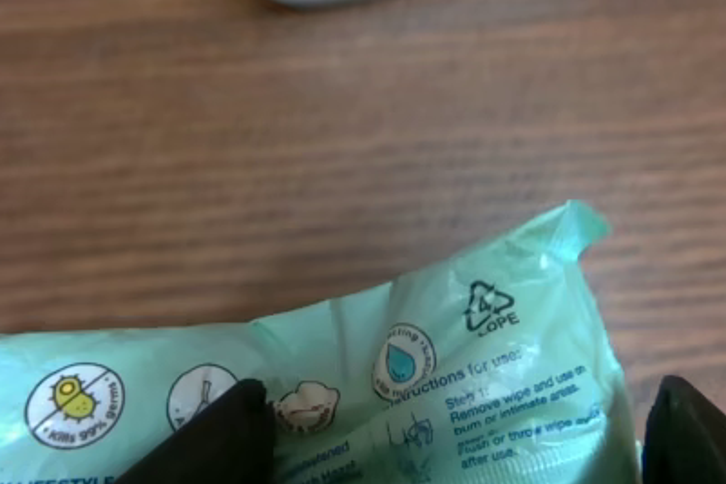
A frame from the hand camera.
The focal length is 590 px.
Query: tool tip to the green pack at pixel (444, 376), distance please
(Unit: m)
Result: 0.011 m
